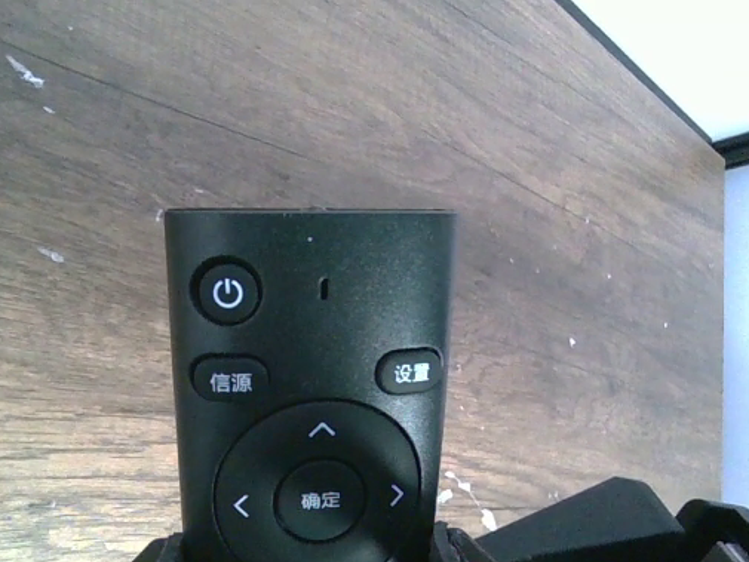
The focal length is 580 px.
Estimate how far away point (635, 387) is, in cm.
51.9
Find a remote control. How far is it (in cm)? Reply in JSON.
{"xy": [307, 312], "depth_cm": 7.5}
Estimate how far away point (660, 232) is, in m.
0.566
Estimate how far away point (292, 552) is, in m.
0.082
